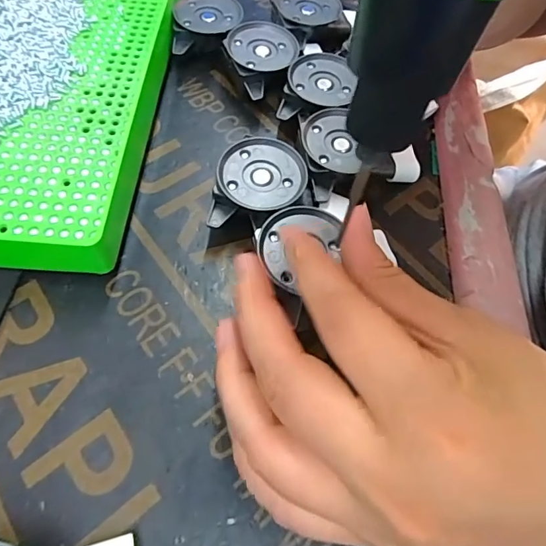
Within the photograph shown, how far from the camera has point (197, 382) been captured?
0.666ft

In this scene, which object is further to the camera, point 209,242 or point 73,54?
point 73,54

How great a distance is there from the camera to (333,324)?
0.464ft

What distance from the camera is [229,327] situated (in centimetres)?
17.6

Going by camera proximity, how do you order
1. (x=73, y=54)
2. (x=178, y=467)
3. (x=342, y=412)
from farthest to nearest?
(x=73, y=54) → (x=178, y=467) → (x=342, y=412)

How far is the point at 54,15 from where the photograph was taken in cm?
26.3

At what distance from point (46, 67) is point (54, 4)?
0.179ft

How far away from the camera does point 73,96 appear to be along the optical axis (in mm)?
246

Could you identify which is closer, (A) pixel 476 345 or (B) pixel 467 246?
(A) pixel 476 345

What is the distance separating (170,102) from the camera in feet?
0.87

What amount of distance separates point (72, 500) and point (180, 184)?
14.4cm

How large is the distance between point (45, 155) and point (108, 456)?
0.14 meters

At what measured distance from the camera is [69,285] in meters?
0.22

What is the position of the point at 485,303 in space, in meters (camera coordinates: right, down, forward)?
(0.097, 0.012, 0.216)

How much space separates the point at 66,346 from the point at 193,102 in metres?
0.15

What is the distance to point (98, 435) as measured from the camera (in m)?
0.19

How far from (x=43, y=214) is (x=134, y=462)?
0.383 feet

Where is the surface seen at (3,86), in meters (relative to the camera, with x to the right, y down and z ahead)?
(-0.150, -0.104, 0.239)

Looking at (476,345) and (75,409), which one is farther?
(75,409)

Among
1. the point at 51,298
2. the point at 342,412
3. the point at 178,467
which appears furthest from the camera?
the point at 51,298

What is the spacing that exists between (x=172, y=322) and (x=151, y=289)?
0.02 metres

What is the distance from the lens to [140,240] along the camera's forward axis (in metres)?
0.23

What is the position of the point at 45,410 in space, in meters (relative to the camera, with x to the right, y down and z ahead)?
(-0.091, 0.052, 0.195)
